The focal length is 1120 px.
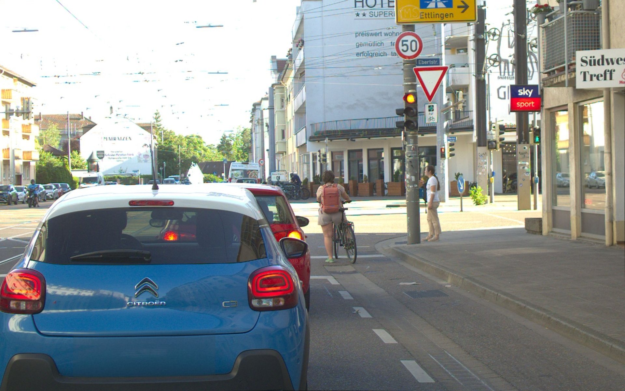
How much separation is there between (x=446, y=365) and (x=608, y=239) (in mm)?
11550

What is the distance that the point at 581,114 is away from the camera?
21.2 meters

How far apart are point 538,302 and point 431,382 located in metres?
4.18

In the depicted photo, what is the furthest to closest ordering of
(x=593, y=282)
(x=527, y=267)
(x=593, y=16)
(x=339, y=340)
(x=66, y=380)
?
(x=593, y=16) → (x=527, y=267) → (x=593, y=282) → (x=339, y=340) → (x=66, y=380)

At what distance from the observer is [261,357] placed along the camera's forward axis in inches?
221

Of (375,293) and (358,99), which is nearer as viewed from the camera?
(375,293)

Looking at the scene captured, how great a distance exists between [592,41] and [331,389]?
12535 mm

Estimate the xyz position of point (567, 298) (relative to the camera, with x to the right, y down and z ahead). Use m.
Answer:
(2.88, 1.19, 12.49)

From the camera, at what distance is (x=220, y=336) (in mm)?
5595

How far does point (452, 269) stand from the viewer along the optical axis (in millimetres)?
16771

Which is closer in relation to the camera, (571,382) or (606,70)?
(571,382)

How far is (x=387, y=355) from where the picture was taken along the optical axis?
9.69 meters

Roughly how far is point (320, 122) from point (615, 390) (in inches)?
2616

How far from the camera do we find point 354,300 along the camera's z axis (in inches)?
560

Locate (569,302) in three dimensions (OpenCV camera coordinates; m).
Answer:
(2.81, 1.20, 12.11)

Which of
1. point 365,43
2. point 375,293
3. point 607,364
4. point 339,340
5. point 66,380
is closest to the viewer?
point 66,380

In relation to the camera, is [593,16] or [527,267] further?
[593,16]

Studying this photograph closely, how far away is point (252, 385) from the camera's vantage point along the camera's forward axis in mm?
5578

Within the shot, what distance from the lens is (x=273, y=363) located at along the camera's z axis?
5.56 metres

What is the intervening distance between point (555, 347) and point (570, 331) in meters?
0.60

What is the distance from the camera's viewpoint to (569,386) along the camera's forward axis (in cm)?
814

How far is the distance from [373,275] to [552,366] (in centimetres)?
906

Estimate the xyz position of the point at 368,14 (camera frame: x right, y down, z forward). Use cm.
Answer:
(386, -1163, 7397)
